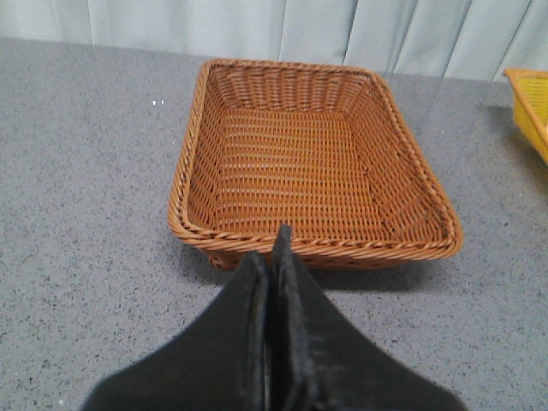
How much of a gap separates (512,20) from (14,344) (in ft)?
2.67

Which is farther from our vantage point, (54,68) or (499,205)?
(54,68)

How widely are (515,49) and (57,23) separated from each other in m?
0.78

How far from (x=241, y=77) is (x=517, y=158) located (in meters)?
0.39

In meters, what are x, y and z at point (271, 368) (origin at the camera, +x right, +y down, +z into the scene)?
(-0.001, 0.040, 0.093)

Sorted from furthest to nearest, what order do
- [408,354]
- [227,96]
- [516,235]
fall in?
[227,96]
[516,235]
[408,354]

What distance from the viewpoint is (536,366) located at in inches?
13.16

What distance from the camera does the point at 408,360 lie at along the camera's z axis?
328mm

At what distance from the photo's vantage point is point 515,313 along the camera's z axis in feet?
1.22

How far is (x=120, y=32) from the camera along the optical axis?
0.70 metres

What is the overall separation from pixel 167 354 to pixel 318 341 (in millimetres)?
25

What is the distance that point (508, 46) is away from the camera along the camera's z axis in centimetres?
74.0

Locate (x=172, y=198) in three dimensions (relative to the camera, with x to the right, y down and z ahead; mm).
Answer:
(-84, 10, 344)

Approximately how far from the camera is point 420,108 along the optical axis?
0.67 meters

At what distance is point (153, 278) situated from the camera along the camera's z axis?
36.2 cm

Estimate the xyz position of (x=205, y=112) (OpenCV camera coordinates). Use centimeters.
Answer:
(-8.0, -8.5, 48.6)

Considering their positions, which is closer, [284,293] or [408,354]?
[284,293]

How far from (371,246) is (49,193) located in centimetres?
32.4

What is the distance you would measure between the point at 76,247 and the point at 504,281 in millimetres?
398

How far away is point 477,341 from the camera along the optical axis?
347 mm

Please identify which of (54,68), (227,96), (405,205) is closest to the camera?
(405,205)

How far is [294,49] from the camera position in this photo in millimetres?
727

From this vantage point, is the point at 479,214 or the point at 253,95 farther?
the point at 253,95
